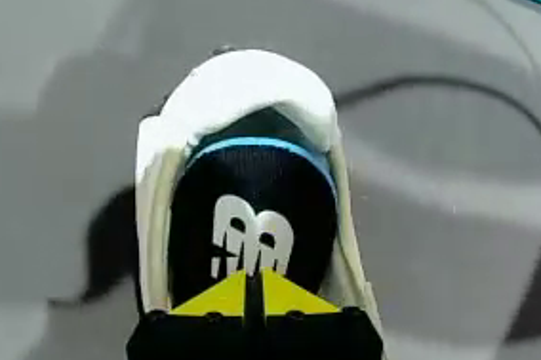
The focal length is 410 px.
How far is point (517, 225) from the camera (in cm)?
27.0
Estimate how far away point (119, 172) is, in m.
0.21
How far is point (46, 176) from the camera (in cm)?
19.8
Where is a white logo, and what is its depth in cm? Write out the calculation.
Pixel: (256, 240)
Endpoints: (214, 234), (292, 234)
Size in the image = 292 - 214 = 78 px
Physical size ≈ 2.7 cm
Depth = focal length · physical size / size in the image = 410 · 2.7 / 78 = 14.2 cm
